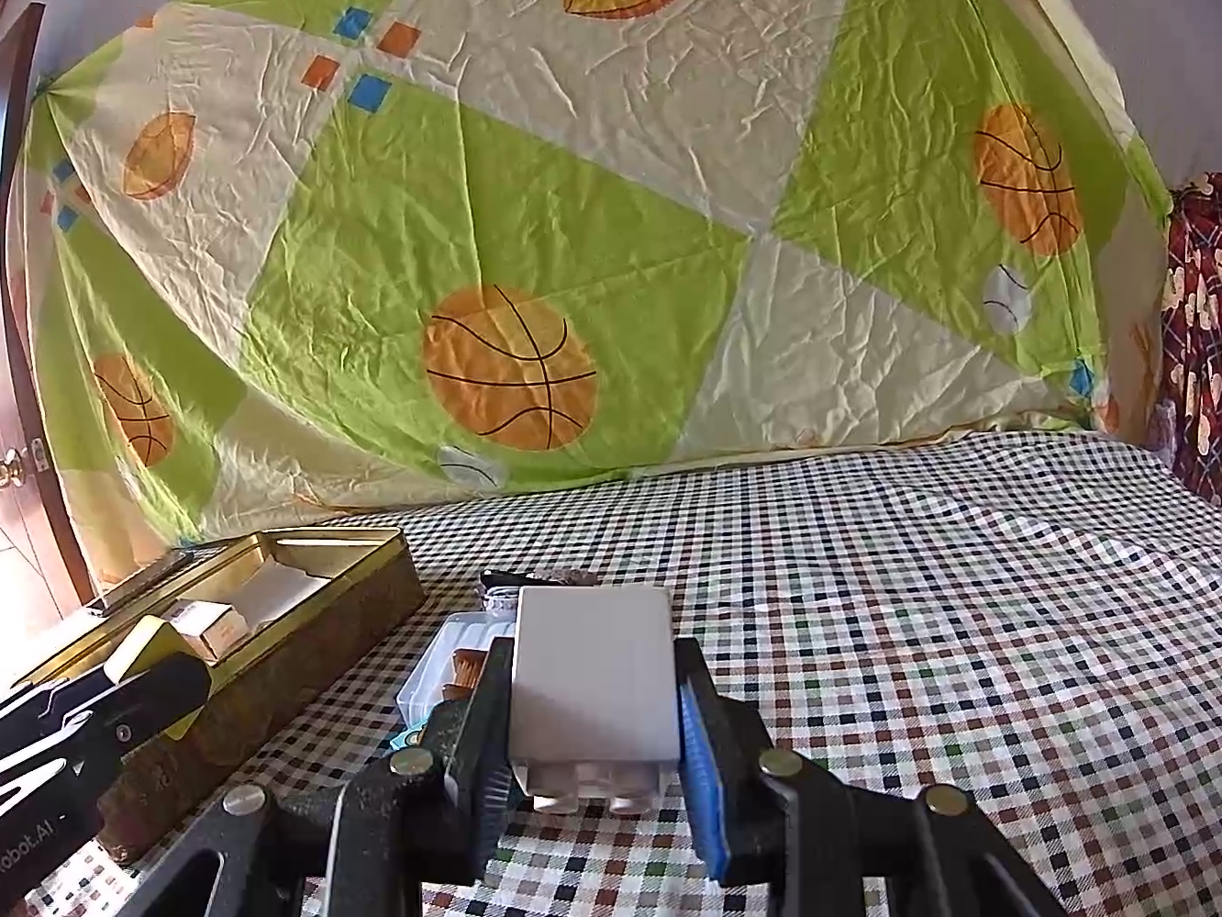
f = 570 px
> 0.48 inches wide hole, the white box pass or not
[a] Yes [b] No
b
